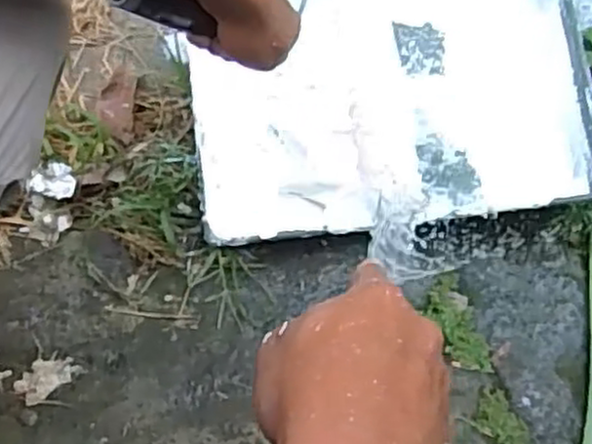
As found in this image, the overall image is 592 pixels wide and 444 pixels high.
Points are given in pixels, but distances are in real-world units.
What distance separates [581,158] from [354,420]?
0.539 m

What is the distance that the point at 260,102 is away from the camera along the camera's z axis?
720 millimetres

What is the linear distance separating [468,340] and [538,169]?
0.199m

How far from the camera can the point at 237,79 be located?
0.724 metres

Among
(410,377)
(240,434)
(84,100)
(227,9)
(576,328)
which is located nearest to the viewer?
(410,377)

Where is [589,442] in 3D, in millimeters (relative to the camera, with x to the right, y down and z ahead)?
(237, 177, 596)

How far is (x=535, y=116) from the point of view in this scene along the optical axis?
730 mm

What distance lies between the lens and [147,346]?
2.093 feet

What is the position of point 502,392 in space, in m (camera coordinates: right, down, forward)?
(0.172, 0.141, 0.611)

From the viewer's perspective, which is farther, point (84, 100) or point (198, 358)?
point (84, 100)

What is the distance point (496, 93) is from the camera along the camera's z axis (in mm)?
748

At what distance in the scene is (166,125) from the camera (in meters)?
0.748

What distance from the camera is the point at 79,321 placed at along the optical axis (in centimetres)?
65.4

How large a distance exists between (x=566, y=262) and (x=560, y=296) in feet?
0.118

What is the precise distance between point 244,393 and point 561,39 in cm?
46.5

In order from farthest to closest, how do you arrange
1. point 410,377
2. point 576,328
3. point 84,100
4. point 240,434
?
point 84,100
point 576,328
point 240,434
point 410,377

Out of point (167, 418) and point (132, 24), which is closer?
point (167, 418)

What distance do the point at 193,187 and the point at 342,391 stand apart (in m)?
0.458

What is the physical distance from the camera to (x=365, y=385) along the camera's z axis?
25.7 cm

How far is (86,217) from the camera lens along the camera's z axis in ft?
2.359

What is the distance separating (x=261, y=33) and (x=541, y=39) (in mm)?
365

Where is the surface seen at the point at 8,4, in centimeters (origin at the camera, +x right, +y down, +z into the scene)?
(-17.2, -13.0, 43.1)

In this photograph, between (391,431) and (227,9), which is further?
(227,9)
